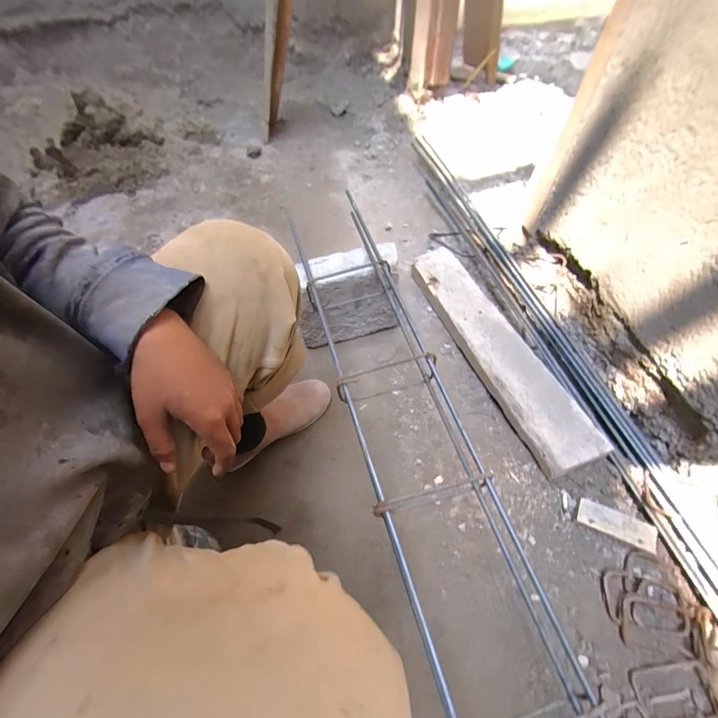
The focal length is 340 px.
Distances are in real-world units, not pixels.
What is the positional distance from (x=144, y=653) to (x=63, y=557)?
11.9 centimetres

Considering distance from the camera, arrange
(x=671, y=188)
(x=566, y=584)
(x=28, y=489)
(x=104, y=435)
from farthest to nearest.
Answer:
1. (x=566, y=584)
2. (x=671, y=188)
3. (x=104, y=435)
4. (x=28, y=489)

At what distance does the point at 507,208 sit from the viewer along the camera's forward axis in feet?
3.607

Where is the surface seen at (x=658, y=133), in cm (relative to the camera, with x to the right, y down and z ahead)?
(40.8, -30.7, 46.7)

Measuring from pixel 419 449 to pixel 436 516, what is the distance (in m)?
0.121

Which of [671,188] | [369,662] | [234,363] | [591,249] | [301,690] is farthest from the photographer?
[591,249]

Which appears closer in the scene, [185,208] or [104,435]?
[104,435]

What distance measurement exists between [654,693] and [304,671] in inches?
23.53

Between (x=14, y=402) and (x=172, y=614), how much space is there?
0.169m

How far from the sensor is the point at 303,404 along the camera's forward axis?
688 millimetres

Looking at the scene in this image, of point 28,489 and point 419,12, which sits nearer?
point 28,489

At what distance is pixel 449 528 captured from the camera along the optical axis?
23.22 inches

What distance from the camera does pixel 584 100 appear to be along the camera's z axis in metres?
0.591

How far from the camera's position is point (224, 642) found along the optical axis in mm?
178

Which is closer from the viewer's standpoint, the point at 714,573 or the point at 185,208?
the point at 714,573

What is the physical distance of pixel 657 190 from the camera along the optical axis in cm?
48.5

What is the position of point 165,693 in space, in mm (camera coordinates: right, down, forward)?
(-93, 161, 165)

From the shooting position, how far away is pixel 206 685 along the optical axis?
16.5 cm

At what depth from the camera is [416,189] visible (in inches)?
44.12

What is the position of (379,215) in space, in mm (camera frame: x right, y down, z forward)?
(63, -437, 1040)

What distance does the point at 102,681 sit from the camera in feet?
0.578

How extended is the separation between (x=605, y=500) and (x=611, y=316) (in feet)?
1.043

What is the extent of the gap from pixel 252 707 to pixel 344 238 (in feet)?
3.494
